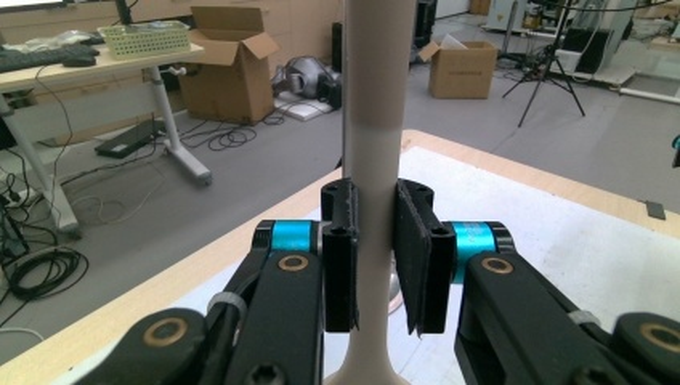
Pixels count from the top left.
* **straight-line distance point (x=632, y=34) to point (x=655, y=265) (metres):** 4.37
* **point (x=632, y=34) compared to point (x=291, y=204), nearer:** point (x=291, y=204)
* **farther item, point (x=53, y=214) vs point (x=586, y=217):** point (x=53, y=214)
* **point (x=319, y=82) depth (metres):** 2.47
* **point (x=655, y=265) depth from viewpoint (metres):** 0.42
* **point (x=246, y=66) depth estimate (metres):** 2.06
